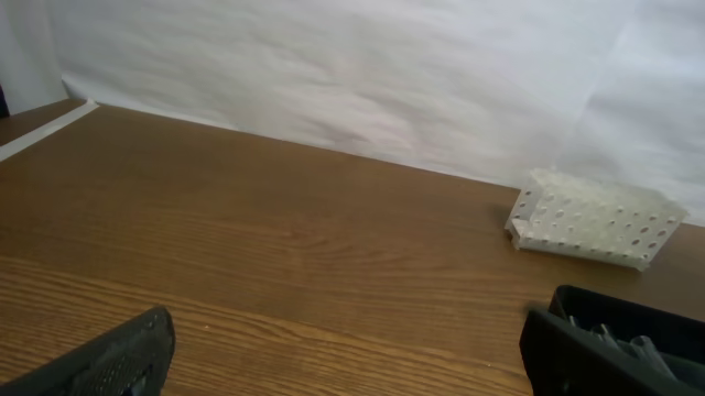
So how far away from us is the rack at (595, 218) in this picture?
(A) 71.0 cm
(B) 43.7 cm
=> (B) 43.7 cm
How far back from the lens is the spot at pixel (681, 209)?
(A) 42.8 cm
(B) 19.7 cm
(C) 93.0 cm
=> (A) 42.8 cm
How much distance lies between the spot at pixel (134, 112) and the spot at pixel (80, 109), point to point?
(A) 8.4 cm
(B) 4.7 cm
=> (A) 8.4 cm
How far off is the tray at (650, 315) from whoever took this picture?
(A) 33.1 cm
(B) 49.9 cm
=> (A) 33.1 cm
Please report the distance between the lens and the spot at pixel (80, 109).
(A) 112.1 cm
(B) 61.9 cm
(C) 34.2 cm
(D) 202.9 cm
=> (B) 61.9 cm
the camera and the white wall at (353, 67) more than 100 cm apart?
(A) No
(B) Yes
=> (A) No
